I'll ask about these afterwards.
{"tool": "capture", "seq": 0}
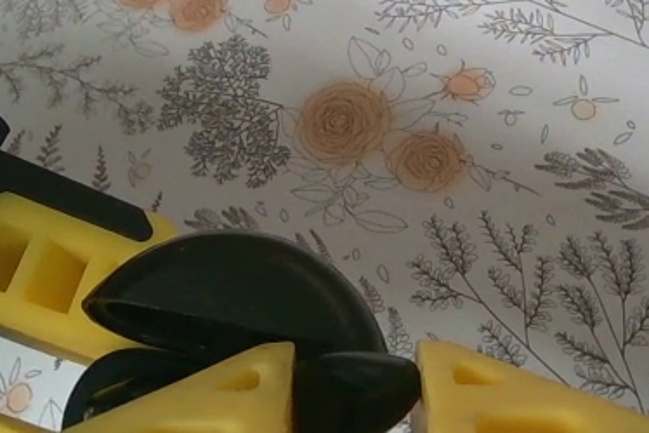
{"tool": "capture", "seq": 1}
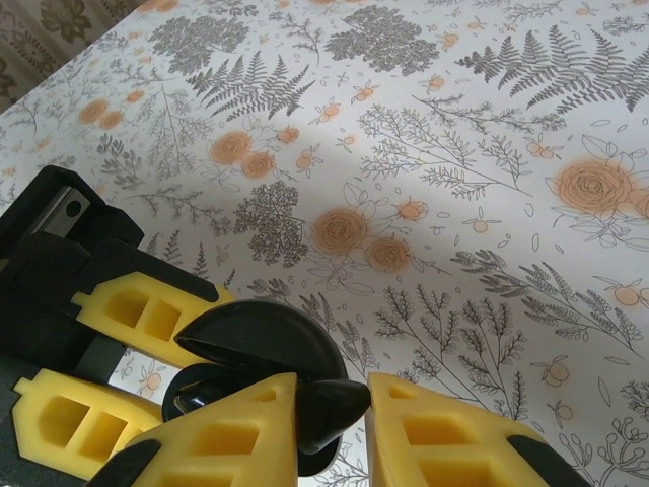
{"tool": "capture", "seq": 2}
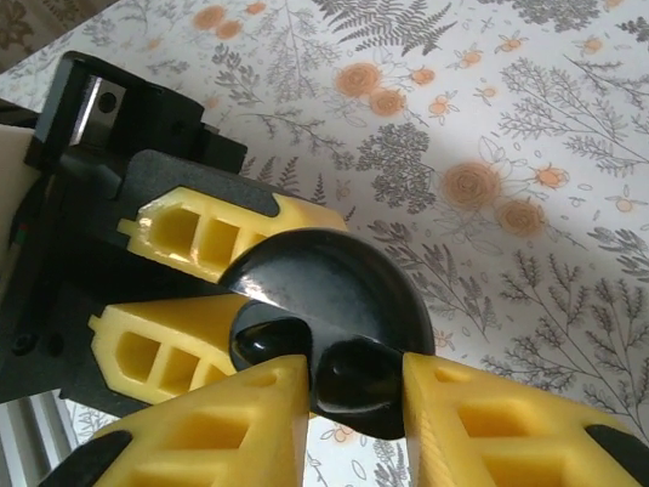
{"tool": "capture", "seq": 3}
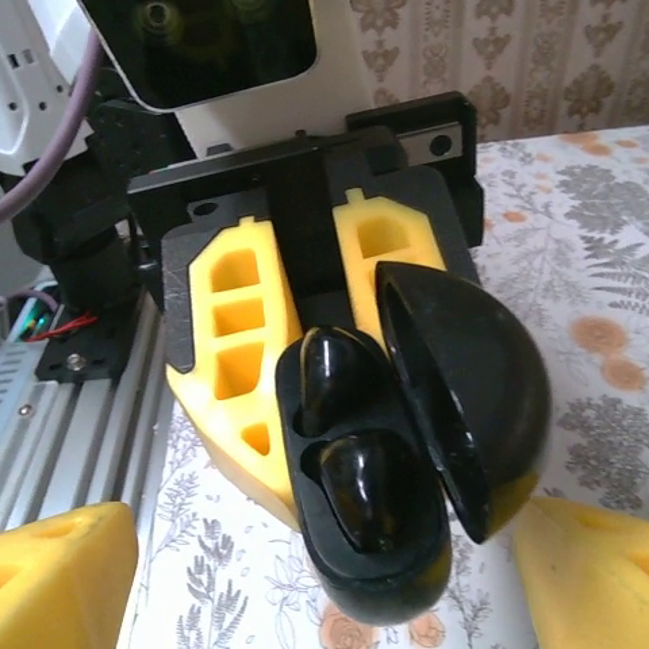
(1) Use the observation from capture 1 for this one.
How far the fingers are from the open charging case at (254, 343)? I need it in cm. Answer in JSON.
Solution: {"estimate_cm": 2.3}
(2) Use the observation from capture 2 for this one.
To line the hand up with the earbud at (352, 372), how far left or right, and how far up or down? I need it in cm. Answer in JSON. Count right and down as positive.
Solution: {"right_cm": -0.1, "down_cm": -0.2}
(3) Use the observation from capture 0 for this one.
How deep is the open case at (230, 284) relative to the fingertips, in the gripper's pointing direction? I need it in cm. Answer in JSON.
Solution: {"estimate_cm": 0.9}
